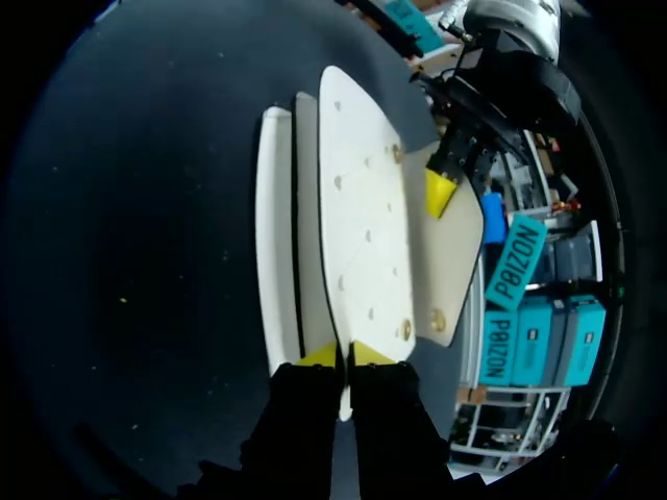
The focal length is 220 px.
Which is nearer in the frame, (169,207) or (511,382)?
(169,207)

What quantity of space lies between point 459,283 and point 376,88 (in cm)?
32.0

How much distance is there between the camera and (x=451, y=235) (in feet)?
0.531

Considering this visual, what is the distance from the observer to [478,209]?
0.138 meters

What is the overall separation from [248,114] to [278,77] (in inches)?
2.50

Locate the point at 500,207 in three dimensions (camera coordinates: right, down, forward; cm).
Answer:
(59.4, -19.5, 67.4)

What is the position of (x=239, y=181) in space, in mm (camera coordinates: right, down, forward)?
(-68, -50, 125)

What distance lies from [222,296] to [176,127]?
0.113m

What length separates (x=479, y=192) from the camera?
0.161m

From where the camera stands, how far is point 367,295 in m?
0.129

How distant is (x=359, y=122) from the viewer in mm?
125

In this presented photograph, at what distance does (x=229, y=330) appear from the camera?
113 millimetres

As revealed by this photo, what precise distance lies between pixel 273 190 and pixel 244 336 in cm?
9.6

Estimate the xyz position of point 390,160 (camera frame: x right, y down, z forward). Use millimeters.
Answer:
(36, -78, 160)

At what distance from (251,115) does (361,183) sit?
10.2cm

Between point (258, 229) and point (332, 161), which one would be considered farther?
point (258, 229)

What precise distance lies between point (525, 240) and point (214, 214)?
87.0 cm

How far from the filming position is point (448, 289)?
16.6 cm

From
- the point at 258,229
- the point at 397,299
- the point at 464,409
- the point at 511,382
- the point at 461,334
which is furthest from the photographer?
the point at 464,409

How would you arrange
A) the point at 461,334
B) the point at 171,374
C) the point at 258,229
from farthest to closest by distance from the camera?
the point at 461,334 → the point at 258,229 → the point at 171,374

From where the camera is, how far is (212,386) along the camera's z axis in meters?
0.098

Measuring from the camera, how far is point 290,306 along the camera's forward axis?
0.137 metres

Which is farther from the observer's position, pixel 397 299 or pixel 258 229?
pixel 397 299
